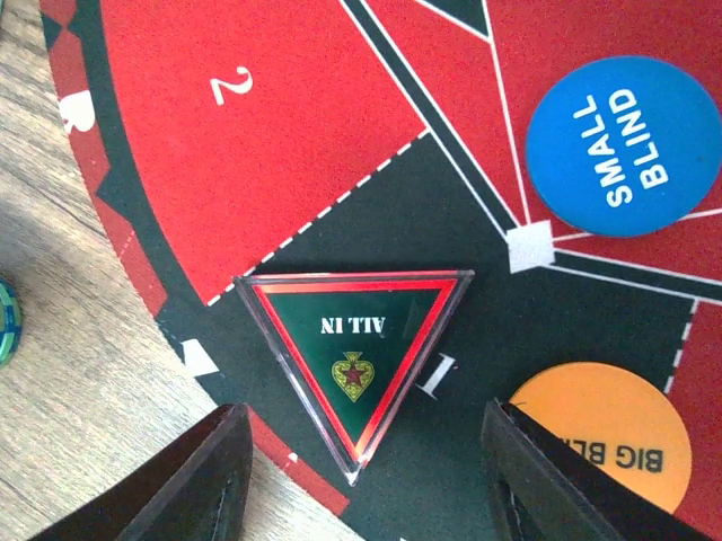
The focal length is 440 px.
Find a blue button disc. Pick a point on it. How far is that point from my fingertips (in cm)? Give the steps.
Where the fingertips would meet: at (366, 429), depth: about 9.5 cm
Blue button disc: at (625, 134), depth: about 11.7 cm
Forward = object depth - fingertip depth = 11.7 - 9.5 = 2.2 cm
Right of the fingertips: about 7.0 cm
Down from the fingertips: about -7.1 cm
Straight-line distance = sqrt(forward^2 + right^2 + down^2) = sqrt(2.2^2 + 7.0^2 + (-7.1)^2) = 10.2 cm
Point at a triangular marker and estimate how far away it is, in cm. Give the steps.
Pixel: (352, 337)
Edges: (236, 280), (413, 379)
Apparent size = sqrt((413 - 236)^2 + (379 - 280)^2) = 203 px
Physical size: about 6.2 cm
Distance from the camera = focal length * physical size / apparent size = 440 * 6.2 / 203 = 13.4 cm
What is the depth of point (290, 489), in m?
0.140
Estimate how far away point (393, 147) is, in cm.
13.1
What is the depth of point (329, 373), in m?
0.131
